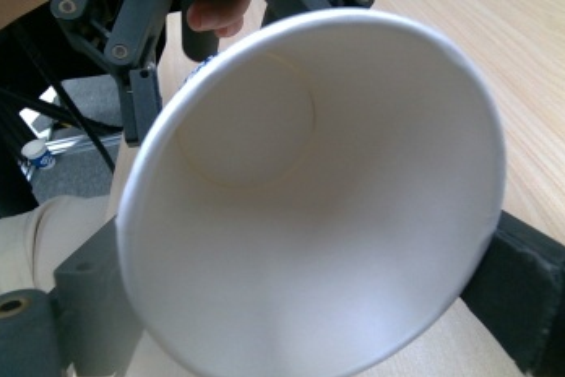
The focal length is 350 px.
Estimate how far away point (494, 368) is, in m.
0.157
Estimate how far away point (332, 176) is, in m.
0.116
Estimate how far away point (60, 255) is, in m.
0.303
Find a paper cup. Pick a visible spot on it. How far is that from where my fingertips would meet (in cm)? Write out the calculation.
Where the fingertips would meet: at (299, 215), depth ≈ 11.2 cm
Paper cup: at (312, 199), depth ≈ 12.0 cm
Forward = object depth - fingertip depth = 12.0 - 11.2 = 0.8 cm
Right of the fingertips ≈ 0.5 cm
Down from the fingertips ≈ -0.5 cm
Distance = √(forward² + right² + down²) = √(0.8² + 0.5² + (-0.5)²) = 1.1 cm
